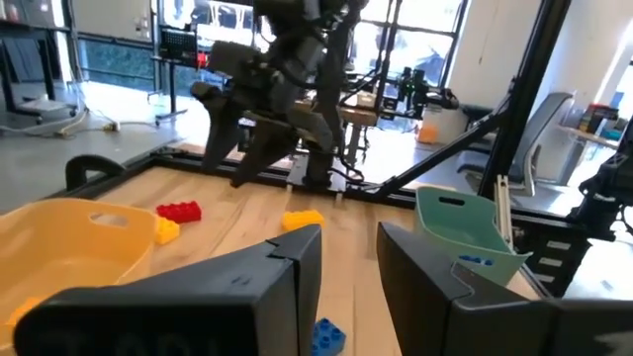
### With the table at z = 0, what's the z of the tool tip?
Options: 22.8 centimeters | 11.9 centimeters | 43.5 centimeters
22.8 centimeters

